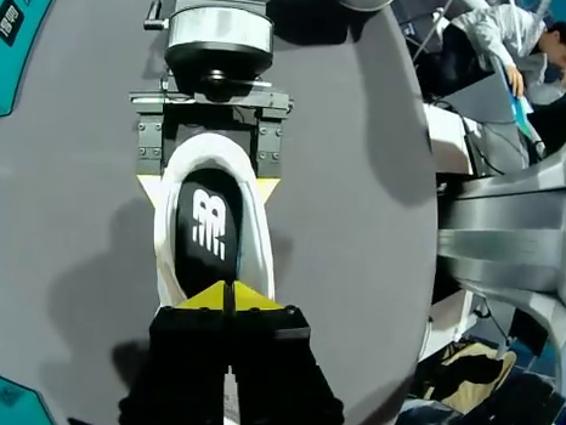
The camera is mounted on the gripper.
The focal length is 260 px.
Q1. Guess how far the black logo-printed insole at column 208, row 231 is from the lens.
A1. That's 21.3cm.

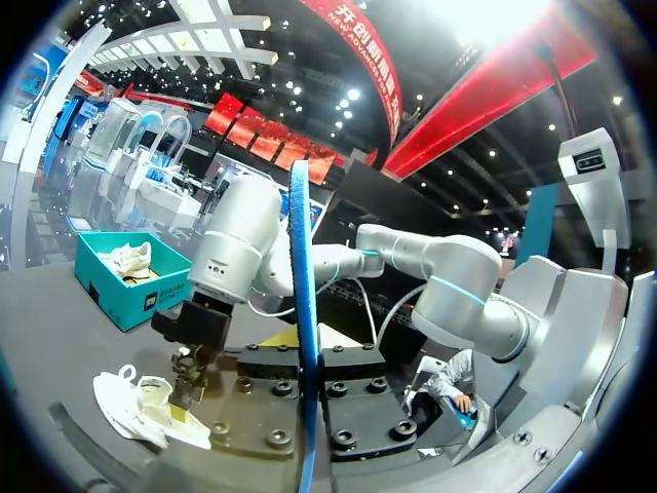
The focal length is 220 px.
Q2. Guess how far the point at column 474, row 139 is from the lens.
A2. That's 339.2cm.

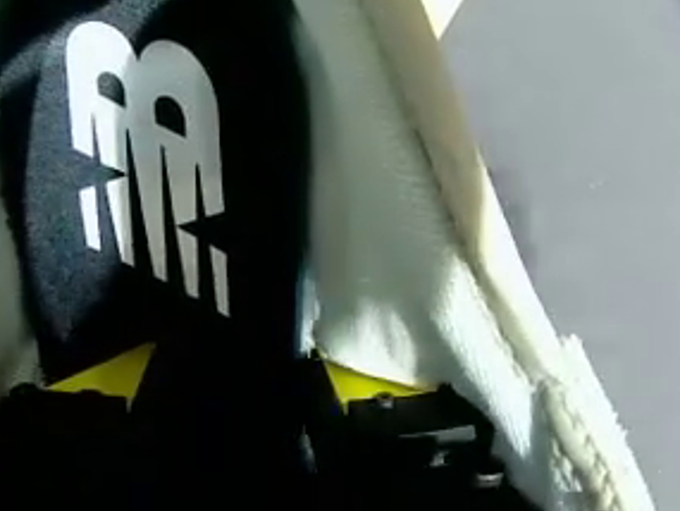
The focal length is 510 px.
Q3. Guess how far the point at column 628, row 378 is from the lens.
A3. That's 17.4cm.

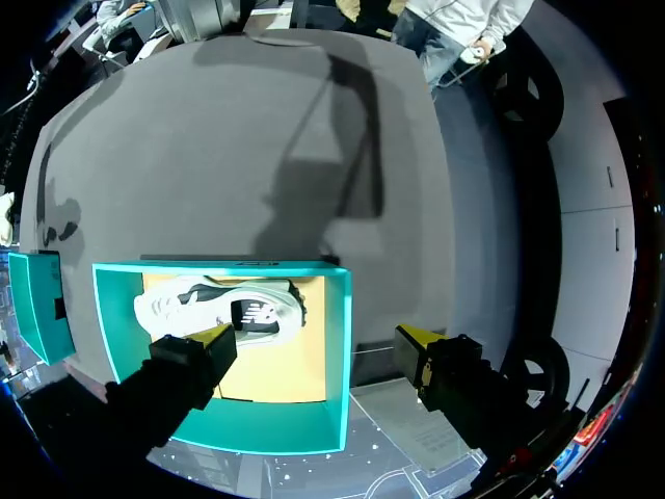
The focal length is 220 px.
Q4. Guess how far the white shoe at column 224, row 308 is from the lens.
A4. That's 25.2cm.

